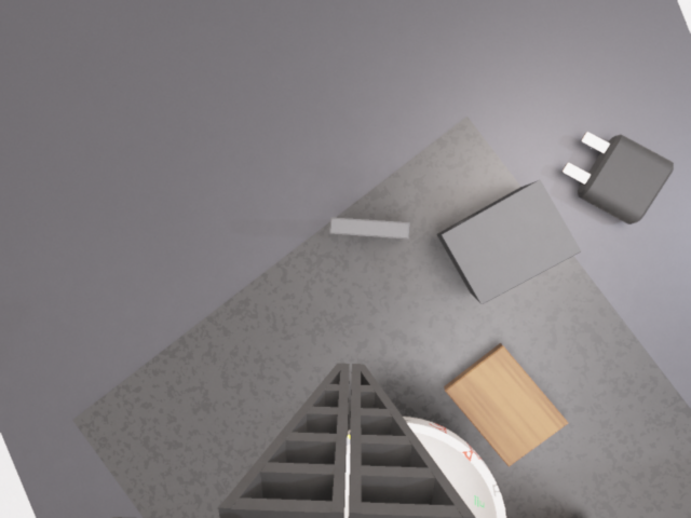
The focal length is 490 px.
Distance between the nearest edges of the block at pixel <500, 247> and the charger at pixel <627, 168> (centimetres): 2.5
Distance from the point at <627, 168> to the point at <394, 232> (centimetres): 15.4
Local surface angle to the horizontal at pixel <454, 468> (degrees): 41
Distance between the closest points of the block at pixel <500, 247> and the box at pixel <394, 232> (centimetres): 1.9
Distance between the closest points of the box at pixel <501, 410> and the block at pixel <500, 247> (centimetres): 3.8
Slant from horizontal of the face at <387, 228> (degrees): 1
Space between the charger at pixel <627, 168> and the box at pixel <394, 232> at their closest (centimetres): 10.3
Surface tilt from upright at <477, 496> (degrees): 34
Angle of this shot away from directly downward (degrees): 8
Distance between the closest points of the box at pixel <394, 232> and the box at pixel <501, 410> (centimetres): 9.5
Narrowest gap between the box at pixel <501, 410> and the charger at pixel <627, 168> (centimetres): 10.7
